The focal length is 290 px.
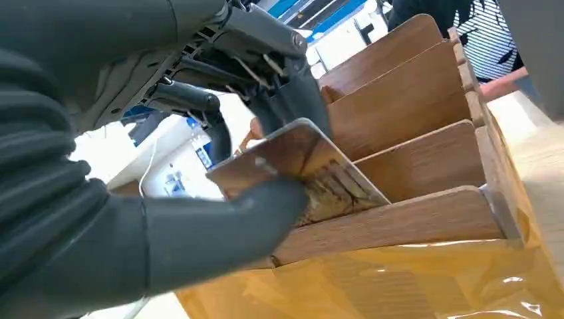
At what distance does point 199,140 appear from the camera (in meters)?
0.59

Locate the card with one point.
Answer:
[302,169]
